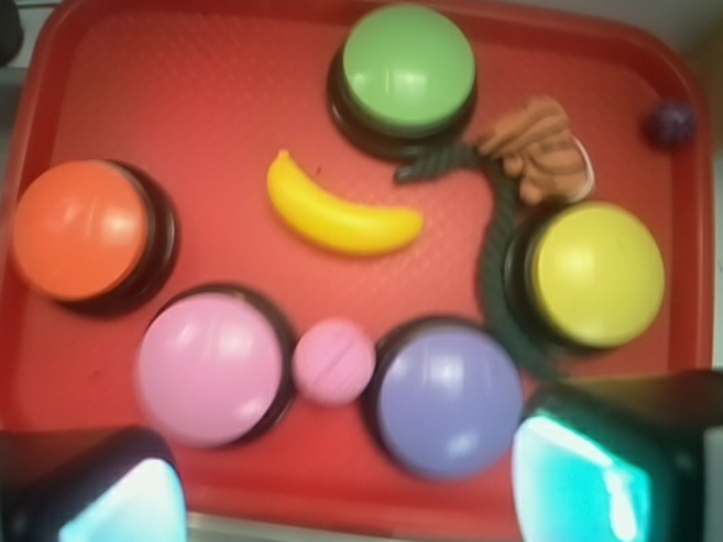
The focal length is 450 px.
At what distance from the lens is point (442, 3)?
10.45 inches

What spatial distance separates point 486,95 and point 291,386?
203 mm

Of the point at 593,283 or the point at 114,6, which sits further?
the point at 114,6

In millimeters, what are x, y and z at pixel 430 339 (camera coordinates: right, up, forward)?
(34, -34, 222)

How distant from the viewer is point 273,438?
0.789 feet

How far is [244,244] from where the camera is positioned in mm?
253

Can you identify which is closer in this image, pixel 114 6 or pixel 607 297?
pixel 607 297

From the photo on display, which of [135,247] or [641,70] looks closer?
[135,247]

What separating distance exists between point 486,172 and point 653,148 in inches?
4.45

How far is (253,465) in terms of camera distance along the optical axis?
23.8cm

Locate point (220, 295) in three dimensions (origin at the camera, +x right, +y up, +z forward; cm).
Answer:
(-7.1, -1.2, 22.6)

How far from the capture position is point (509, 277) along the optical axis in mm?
240

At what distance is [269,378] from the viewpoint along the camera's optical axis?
0.219 m

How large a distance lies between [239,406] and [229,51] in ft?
0.679

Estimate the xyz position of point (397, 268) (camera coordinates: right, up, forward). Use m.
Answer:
(0.020, 0.002, 0.254)

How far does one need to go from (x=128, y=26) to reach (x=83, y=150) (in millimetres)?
83

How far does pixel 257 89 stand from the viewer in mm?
268

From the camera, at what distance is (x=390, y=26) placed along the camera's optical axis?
9.51 inches

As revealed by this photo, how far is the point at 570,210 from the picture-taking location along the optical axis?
0.232 m

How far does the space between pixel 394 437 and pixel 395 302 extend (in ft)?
0.237

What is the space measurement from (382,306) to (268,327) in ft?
0.212
